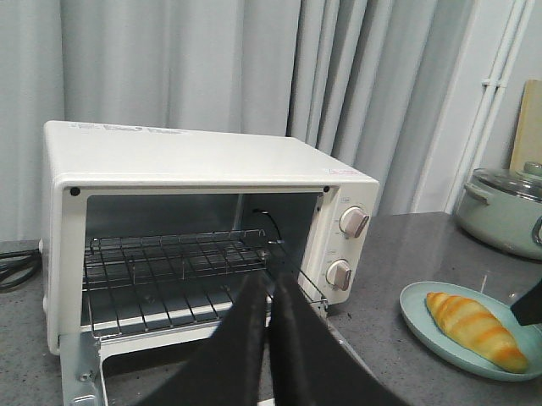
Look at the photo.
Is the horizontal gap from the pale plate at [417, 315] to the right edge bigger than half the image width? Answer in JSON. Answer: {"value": "no"}
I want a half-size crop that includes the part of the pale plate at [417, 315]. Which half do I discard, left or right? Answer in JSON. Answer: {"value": "left"}
